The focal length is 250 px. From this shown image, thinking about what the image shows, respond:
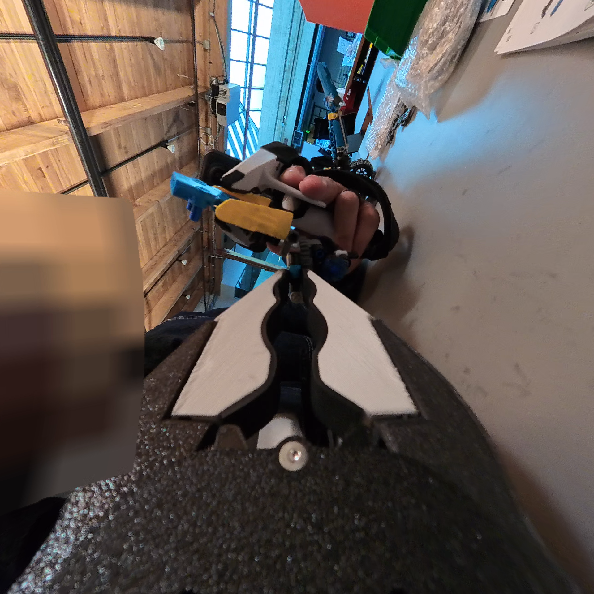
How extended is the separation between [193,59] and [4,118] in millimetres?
3100

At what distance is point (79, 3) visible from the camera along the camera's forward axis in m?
2.35

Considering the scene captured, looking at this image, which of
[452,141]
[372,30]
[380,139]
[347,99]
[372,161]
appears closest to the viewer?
[452,141]

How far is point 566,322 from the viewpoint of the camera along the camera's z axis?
3.57 inches

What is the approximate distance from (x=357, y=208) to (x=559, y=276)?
0.468 ft

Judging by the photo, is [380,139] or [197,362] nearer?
[197,362]

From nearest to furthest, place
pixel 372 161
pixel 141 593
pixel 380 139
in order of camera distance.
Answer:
1. pixel 141 593
2. pixel 380 139
3. pixel 372 161

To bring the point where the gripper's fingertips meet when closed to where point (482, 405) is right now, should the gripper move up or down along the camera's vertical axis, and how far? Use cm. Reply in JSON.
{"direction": "down", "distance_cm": 6.4}

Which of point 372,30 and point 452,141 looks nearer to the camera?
point 452,141

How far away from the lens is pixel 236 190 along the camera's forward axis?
0.452 feet

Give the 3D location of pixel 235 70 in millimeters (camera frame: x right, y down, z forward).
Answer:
(-1227, -4533, 4979)

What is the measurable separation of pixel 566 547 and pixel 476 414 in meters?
0.05

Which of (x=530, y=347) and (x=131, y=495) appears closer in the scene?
(x=131, y=495)

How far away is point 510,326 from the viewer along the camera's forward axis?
111 millimetres

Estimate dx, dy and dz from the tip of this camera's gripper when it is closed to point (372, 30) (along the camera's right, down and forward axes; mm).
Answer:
(97, -325, 166)

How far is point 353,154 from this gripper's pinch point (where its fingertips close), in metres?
1.01

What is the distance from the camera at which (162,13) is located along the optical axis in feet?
10.59

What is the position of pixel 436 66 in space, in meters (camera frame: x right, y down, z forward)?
(0.136, -0.226, 0.244)

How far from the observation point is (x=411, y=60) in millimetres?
276

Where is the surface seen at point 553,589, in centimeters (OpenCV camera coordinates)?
(4.0, 4.6, 3.9)

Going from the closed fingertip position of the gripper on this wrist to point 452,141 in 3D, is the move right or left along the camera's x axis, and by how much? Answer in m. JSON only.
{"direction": "right", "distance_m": 0.137}

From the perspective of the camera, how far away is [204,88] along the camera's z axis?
14.048 ft

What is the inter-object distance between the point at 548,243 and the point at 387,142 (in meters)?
0.43

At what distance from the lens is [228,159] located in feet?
0.84

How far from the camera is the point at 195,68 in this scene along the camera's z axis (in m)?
3.88

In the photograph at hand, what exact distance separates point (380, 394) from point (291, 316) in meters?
0.39

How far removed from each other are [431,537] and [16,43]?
367.1cm
